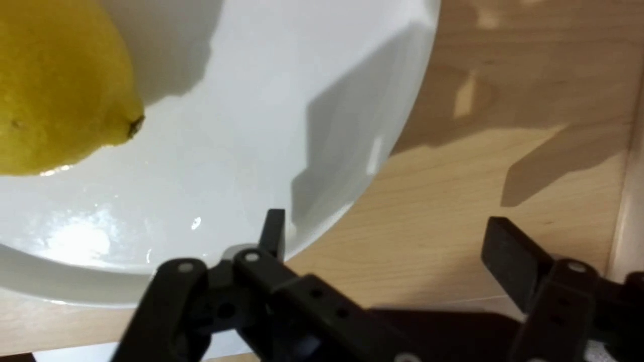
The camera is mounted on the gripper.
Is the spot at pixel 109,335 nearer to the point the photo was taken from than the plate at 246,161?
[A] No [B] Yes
[A]
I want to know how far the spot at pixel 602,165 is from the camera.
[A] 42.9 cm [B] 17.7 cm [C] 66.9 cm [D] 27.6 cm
[B]
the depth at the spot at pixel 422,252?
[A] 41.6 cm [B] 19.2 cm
[B]
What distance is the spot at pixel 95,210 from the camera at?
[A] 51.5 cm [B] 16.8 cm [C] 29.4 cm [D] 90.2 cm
[B]
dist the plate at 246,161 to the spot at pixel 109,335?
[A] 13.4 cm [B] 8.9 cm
[A]
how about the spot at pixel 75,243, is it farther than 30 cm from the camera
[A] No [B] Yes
[A]
